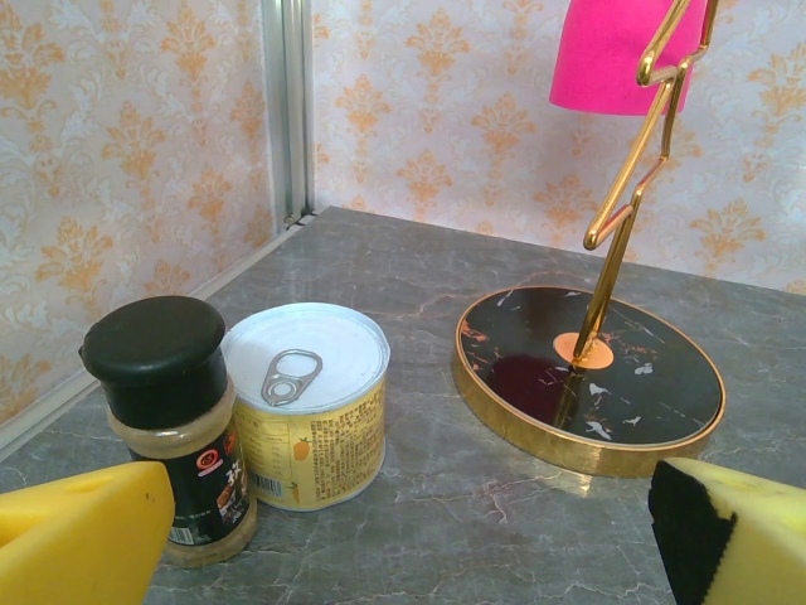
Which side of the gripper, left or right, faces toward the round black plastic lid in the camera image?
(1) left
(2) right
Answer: (1)
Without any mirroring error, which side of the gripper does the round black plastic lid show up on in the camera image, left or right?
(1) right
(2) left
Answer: (2)
